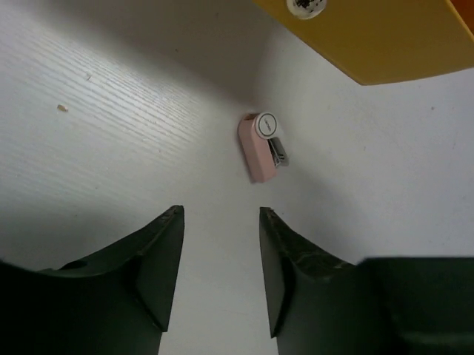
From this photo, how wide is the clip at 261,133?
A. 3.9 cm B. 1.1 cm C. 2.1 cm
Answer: A
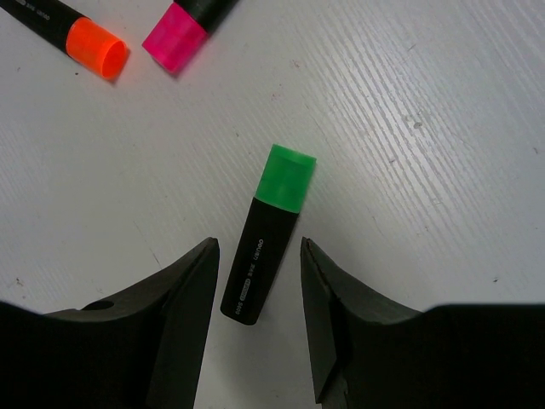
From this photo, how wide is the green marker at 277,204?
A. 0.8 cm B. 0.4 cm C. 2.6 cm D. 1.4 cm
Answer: C
